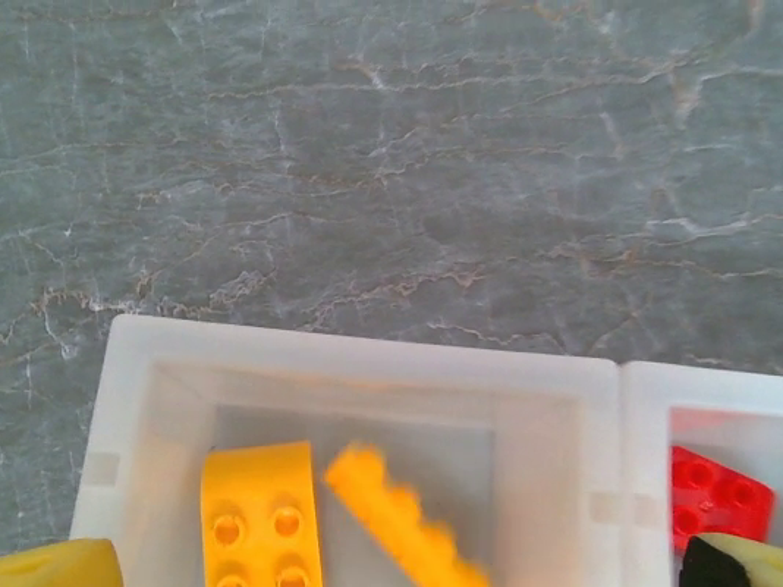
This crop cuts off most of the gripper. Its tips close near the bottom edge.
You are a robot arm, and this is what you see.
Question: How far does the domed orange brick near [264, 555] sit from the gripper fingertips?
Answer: Approx. 74 millimetres.

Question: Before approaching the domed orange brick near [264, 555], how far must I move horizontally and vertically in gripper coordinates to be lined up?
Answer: 35 millimetres left, then 45 millimetres down.

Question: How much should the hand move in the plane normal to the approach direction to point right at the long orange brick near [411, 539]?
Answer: 6 millimetres right, then 58 millimetres down.

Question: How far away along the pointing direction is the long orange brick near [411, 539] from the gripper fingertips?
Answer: Approx. 67 millimetres.

